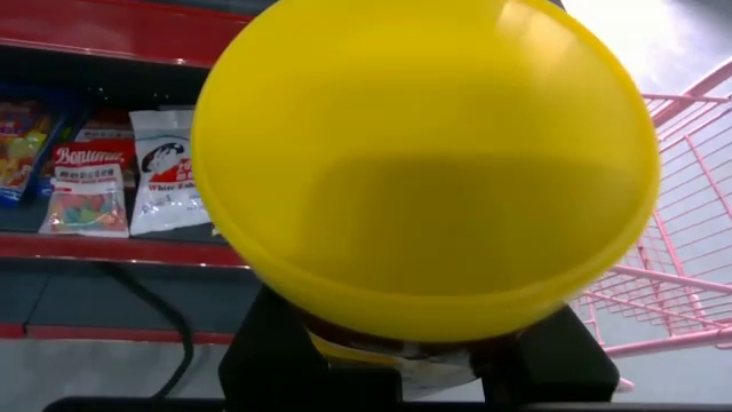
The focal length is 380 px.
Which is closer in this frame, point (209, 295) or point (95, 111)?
point (95, 111)

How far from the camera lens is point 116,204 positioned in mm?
608

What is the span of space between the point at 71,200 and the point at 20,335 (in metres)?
0.501

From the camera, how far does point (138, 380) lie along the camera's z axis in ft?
2.956

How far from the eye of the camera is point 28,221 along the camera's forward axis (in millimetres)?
597

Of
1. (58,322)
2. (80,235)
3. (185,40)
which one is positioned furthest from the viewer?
(58,322)

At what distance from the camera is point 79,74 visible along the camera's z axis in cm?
67.8

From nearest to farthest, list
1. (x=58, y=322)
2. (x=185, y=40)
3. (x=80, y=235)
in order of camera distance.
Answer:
(x=185, y=40) → (x=80, y=235) → (x=58, y=322)

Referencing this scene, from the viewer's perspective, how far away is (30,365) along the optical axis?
0.888 metres

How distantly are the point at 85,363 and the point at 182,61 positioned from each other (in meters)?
0.926

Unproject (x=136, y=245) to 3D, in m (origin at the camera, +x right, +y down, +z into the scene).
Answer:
(-0.360, 0.067, 0.604)

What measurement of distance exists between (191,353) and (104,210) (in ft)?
1.501

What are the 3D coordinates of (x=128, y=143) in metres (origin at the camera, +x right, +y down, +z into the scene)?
(-0.398, -0.099, 0.647)

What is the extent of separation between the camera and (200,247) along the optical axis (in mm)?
613

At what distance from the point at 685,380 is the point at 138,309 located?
148.6cm

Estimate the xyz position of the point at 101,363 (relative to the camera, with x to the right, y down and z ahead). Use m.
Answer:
(-0.622, 0.379, 0.906)

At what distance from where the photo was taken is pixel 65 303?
0.888 m

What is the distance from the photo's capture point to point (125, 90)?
705 mm

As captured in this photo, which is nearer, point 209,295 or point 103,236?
point 103,236

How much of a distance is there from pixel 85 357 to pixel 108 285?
173mm

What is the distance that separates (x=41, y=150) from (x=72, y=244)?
0.173 m

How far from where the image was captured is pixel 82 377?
2.920 feet

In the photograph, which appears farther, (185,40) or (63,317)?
(63,317)
